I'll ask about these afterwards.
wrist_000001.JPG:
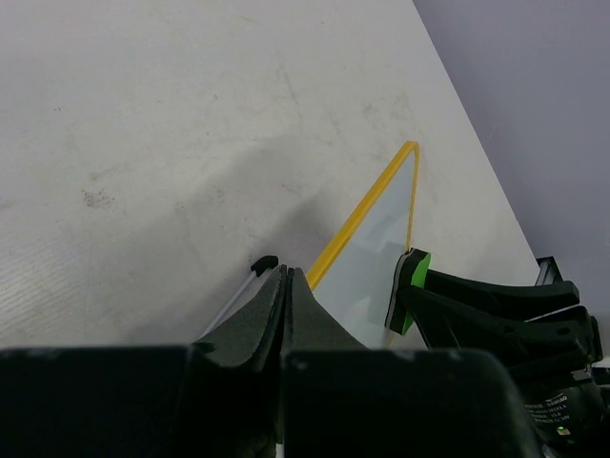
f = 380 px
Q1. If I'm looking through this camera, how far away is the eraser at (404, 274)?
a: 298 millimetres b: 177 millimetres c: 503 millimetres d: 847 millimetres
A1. a: 298 millimetres

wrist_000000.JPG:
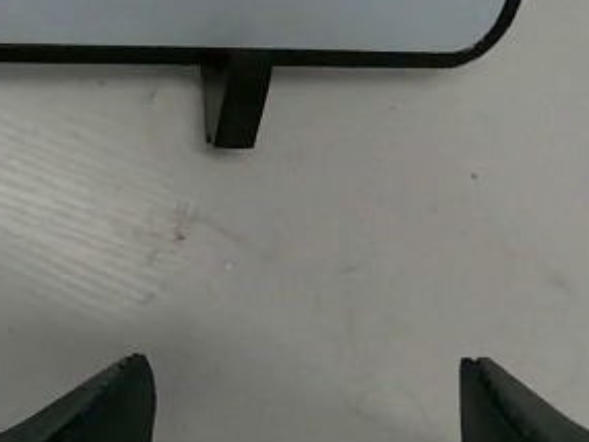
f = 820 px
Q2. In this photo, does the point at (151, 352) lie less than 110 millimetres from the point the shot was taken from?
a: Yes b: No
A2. b: No

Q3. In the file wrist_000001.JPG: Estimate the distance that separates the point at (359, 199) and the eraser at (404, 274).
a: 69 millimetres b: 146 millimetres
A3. b: 146 millimetres

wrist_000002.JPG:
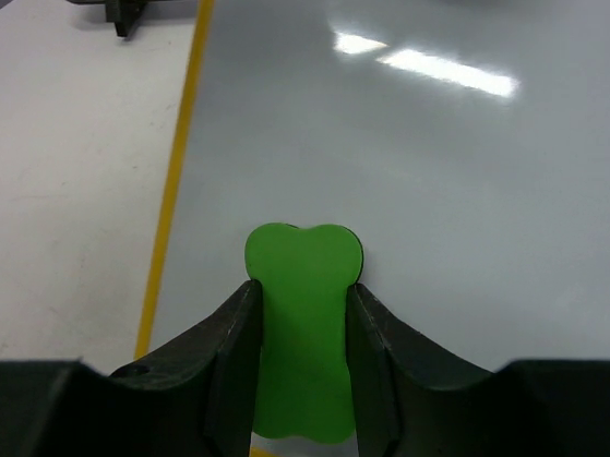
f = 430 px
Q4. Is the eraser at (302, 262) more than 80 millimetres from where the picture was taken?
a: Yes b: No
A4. a: Yes

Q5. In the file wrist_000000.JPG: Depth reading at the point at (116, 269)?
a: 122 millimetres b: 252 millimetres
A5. b: 252 millimetres

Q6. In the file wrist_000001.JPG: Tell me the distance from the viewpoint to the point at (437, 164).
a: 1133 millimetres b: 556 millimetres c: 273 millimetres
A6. b: 556 millimetres

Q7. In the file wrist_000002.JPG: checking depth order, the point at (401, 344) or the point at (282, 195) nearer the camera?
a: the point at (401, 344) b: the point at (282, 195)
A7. a: the point at (401, 344)

